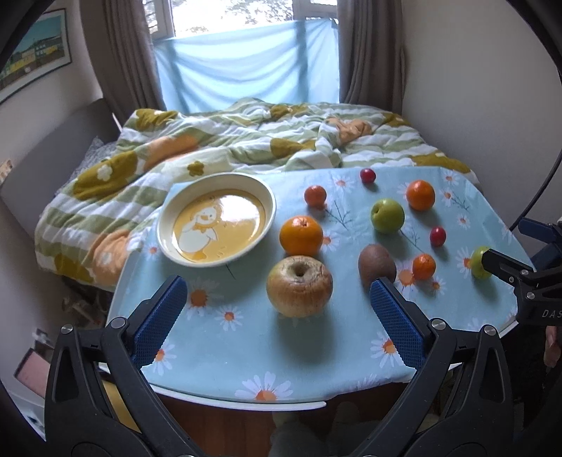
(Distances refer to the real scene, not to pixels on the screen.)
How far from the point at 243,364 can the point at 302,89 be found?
64.55 inches

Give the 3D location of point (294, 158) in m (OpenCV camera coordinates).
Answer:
(0.045, -0.178, 0.659)

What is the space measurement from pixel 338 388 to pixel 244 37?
67.22 inches

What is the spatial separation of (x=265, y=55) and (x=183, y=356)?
1631mm

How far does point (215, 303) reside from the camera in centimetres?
25.9

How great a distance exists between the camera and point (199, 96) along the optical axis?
54.04 inches

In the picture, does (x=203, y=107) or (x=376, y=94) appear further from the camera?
(x=203, y=107)

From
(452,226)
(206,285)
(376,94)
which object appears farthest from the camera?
(376,94)

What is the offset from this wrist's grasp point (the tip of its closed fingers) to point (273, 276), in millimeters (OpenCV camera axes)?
(-7, 30, 95)

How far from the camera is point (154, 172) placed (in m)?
0.736

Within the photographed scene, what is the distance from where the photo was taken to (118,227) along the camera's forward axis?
62.7 centimetres

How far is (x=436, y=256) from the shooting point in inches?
10.75

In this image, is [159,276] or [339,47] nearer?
[159,276]

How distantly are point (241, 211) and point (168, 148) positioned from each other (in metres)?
0.677

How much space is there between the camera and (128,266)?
0.266 meters

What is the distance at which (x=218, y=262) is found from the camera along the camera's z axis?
262 mm

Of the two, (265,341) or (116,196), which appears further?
(116,196)

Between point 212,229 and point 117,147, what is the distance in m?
0.953

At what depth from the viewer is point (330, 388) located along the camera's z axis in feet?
0.568

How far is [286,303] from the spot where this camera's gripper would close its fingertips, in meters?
0.093

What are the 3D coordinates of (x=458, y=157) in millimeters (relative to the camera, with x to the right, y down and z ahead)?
(898, -290, 782)

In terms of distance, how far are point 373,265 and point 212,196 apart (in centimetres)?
30.2

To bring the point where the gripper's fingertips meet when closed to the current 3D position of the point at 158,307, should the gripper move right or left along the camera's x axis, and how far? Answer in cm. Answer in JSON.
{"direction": "left", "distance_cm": 5.2}

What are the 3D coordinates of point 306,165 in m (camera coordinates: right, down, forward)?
(0.082, -0.152, 0.647)

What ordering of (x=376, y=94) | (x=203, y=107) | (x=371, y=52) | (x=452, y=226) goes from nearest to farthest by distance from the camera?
1. (x=452, y=226)
2. (x=371, y=52)
3. (x=376, y=94)
4. (x=203, y=107)

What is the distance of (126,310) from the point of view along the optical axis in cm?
23.3

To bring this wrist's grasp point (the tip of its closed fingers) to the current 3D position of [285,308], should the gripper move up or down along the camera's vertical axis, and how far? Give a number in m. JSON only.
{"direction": "down", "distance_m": 0.061}
